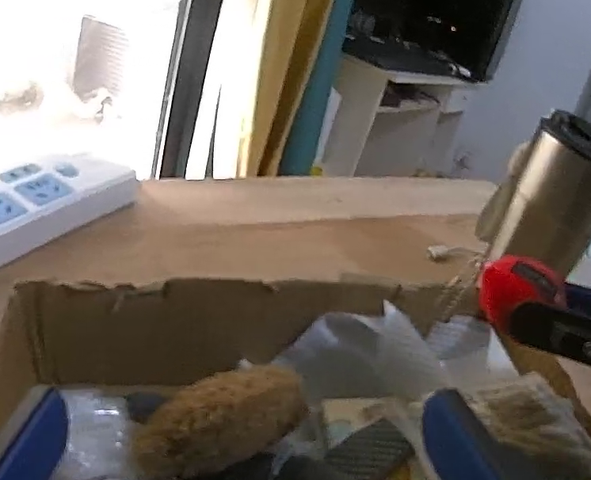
distance from point (92, 325) to point (507, 113)? (Unit: cm) Answer in JSON.
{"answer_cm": 212.9}

Depth-wise, which is further back, point (507, 113) or point (281, 412)? Answer in JSON.
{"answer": "point (507, 113)"}

Length of the straight line joining point (174, 363) and point (155, 150)? (Unit: cm) Answer in JSON.
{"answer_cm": 117.3}

What's the depth to point (174, 363)? (Unit: cm) Answer in JSON.
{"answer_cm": 23.1}

Which is more close to camera, point (155, 150) or point (92, 325)? Answer in JSON.
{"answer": "point (92, 325)"}

Roughly how far is point (589, 297) from point (270, 374) in the actual scene? (Unit: cm) Answer in JSON.
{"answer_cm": 16.2}

What distance separates point (270, 374) from the camera? (Unit: cm) Answer in JSON.
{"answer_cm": 17.4}

I'd like the distance from the camera to point (589, 297). (Unit: cm) Answer in JSON.
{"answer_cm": 21.0}

